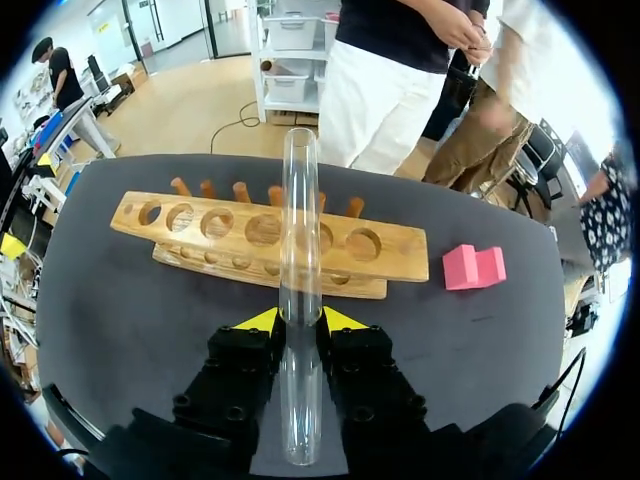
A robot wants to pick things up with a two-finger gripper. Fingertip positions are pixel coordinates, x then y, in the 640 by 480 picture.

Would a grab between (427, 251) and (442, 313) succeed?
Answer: No

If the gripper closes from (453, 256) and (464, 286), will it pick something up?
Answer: No

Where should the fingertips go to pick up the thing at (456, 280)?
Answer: [[449, 244], [467, 299]]

